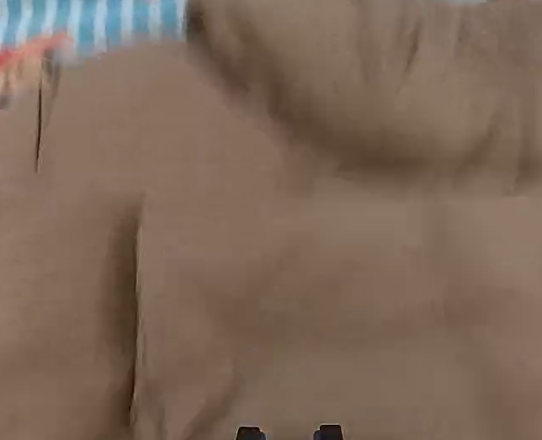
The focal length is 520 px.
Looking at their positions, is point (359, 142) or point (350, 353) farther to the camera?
point (359, 142)

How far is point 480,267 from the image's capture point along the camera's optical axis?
159 mm

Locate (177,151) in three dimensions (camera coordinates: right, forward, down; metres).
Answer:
(-0.031, 0.172, -0.023)

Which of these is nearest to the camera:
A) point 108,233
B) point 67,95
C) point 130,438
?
point 130,438

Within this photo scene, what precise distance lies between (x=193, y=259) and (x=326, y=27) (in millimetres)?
101

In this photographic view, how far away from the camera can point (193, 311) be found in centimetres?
14.1

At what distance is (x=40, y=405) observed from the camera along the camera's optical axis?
12.5cm

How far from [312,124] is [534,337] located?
10.8 centimetres

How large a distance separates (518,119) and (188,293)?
0.505 ft

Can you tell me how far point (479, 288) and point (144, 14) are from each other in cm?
22.0

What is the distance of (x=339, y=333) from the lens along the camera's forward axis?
0.470 feet

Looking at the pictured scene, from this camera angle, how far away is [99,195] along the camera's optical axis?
0.16 metres

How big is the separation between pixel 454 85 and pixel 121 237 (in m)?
0.14

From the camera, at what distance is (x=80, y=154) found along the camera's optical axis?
0.550 feet

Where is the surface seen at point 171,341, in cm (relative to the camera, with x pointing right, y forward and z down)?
(-2.7, 13.7, 3.2)

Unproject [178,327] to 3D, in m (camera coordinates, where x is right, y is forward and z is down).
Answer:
(-0.026, 0.139, 0.029)

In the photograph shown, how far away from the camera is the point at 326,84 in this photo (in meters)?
0.18

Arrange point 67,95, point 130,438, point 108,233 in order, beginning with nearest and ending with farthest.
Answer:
point 130,438 < point 108,233 < point 67,95

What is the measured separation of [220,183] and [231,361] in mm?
58

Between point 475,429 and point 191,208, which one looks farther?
point 191,208

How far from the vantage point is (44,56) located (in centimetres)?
24.7

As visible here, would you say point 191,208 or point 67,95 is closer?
point 191,208

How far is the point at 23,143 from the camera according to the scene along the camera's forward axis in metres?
0.17
